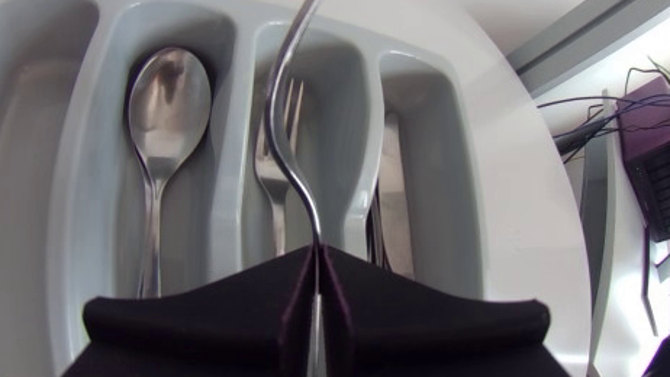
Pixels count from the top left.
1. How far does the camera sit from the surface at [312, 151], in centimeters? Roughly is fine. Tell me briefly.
The camera is separated from the surface at [312, 151] by 18 centimeters.
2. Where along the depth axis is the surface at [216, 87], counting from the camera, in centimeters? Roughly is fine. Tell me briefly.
The range from the camera to the surface at [216, 87] is 15 centimeters.
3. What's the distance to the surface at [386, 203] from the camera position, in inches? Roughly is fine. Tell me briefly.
The distance from the camera to the surface at [386, 203] is 8 inches.
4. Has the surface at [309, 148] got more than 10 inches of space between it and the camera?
no
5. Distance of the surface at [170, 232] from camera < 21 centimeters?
yes
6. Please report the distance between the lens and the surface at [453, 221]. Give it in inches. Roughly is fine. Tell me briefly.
The surface at [453, 221] has a depth from the camera of 7 inches.
